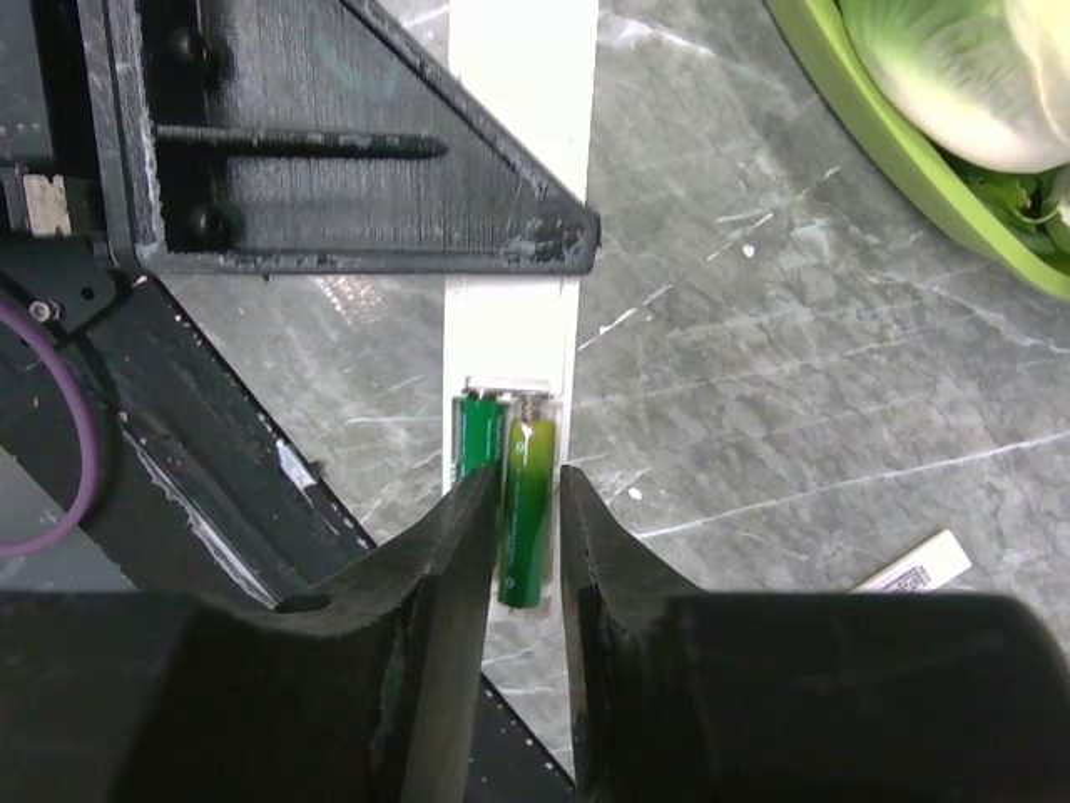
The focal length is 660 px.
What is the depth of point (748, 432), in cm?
36.0
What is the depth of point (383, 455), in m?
0.355
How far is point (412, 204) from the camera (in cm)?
12.8
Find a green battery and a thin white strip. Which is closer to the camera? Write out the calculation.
Green battery: pixel (532, 434), depth ≈ 14.6 cm
Thin white strip: pixel (938, 561), depth ≈ 37.7 cm
Comparison: 14.6 < 37.7
Answer: green battery
